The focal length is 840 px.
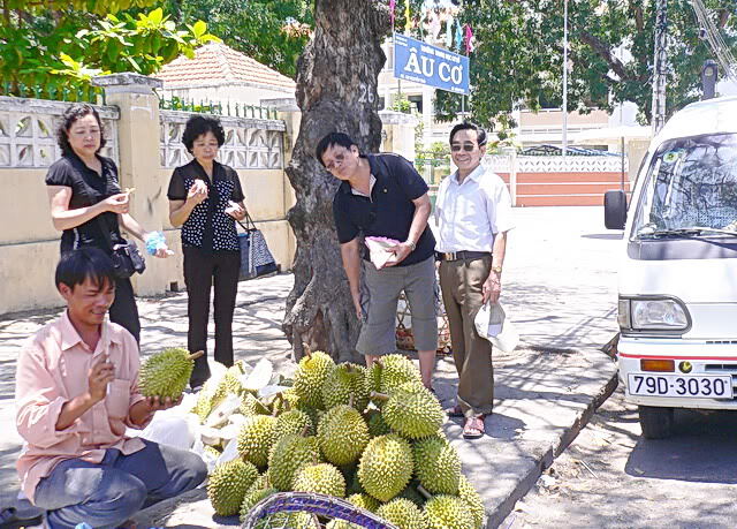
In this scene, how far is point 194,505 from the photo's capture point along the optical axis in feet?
13.3

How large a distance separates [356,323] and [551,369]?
1737 millimetres

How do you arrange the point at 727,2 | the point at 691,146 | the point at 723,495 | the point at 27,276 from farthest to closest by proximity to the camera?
the point at 727,2 > the point at 27,276 > the point at 691,146 > the point at 723,495

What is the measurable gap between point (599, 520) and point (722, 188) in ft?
7.29

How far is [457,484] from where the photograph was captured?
3531 mm

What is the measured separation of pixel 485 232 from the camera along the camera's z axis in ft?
16.5

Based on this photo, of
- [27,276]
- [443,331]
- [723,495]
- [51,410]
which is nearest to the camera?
[51,410]

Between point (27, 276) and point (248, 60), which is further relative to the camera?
point (248, 60)

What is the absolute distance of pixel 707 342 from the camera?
4.65 metres

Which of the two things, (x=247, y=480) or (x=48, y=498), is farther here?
(x=247, y=480)

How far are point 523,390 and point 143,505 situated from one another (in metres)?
3.41

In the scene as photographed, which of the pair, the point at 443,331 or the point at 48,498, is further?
the point at 443,331

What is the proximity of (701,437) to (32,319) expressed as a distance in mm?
6345

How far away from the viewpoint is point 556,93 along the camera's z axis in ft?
115

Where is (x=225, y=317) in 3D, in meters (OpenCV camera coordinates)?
(-0.97, 0.36, 5.71)

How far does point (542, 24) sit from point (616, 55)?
3640mm

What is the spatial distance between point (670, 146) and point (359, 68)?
232cm

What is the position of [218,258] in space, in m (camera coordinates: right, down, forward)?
(-1.00, -0.04, 5.57)

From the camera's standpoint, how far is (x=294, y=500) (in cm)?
298

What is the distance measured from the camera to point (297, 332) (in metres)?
6.31

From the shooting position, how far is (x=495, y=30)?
102 ft

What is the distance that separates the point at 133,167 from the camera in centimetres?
955

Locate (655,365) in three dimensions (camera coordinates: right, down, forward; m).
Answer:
(1.61, 0.57, 4.70)
